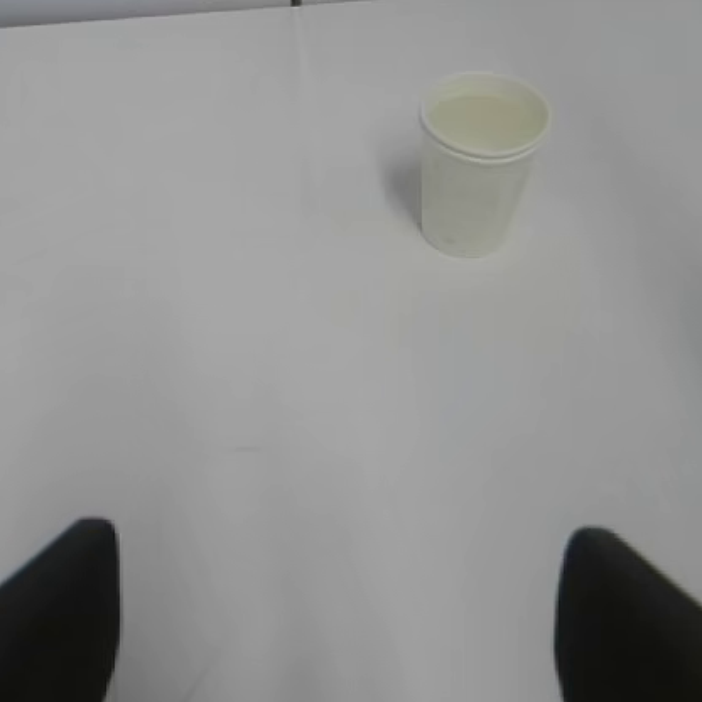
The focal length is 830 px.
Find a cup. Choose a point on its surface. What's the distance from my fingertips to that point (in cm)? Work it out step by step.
Where the fingertips would meet: pixel (346, 562), depth: about 12.0 cm
Cup: pixel (483, 118), depth: about 46.7 cm
Forward = object depth - fingertip depth = 46.7 - 12.0 = 34.7 cm
Right of the fingertips: about 8.3 cm
Down from the fingertips: about -15.8 cm
Total distance = sqrt(forward^2 + right^2 + down^2) = sqrt(34.7^2 + 8.3^2 + (-15.8)^2) = 39.0 cm
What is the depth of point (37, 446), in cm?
40.8
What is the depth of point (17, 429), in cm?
41.4
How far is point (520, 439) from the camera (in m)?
0.411
